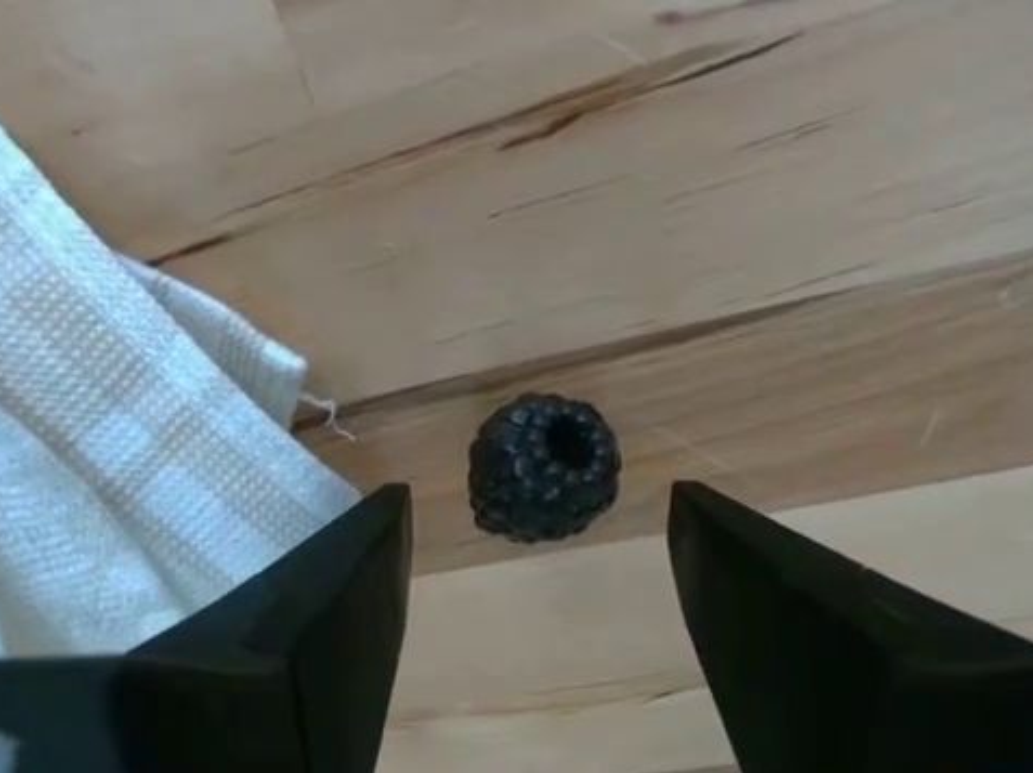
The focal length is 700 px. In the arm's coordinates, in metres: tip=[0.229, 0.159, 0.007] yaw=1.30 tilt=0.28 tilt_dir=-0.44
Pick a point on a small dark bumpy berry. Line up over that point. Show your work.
Small dark bumpy berry: pixel (544, 451)
Going straight down, the gripper lands at: (548, 511)
Gap right in the image ~ -0.001 m
Gap up in the image ~ 0.012 m
Image right, in the arm's axes = (cos(yaw), sin(yaw)) = (cos(1.30), sin(1.30)) = (0.267, 0.964)
Image up, in the arm's axes = (-sin(yaw), cos(yaw)) = (-0.964, 0.267)
Move = gap right * image right + gap up * image up = -0.001 * (0.267, 0.964) + 0.012 * (-0.964, 0.267) = (-0.012, 0.002) m
Goal = tip + move = (0.229, 0.159) + (-0.012, 0.002) = (0.217, 0.161) m
Distance to move = sqrt((-0.012)**2 + 0.002**2) = 0.012 m
Lined up already (within 0.02 m)? 0.012 < 0.02, so yes
